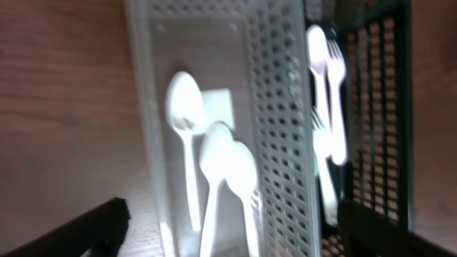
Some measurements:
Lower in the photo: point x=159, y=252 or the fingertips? Point x=159, y=252
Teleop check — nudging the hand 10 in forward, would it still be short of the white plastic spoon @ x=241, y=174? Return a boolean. False
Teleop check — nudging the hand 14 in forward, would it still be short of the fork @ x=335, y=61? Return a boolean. False
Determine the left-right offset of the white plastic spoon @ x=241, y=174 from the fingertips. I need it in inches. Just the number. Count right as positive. +0.5
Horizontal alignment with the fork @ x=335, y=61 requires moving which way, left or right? right
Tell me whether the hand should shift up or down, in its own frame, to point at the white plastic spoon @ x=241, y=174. down
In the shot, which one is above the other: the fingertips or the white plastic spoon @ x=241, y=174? The white plastic spoon @ x=241, y=174
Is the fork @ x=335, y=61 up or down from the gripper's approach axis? up
